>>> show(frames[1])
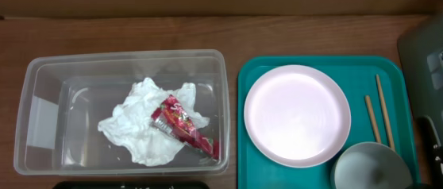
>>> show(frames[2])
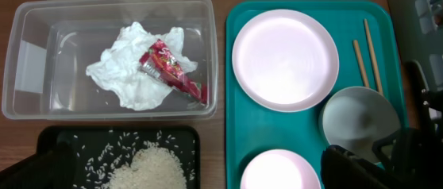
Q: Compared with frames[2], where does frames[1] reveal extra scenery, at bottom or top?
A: top
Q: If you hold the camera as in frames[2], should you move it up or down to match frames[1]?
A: up
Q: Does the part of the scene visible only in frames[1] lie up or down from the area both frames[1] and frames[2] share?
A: up
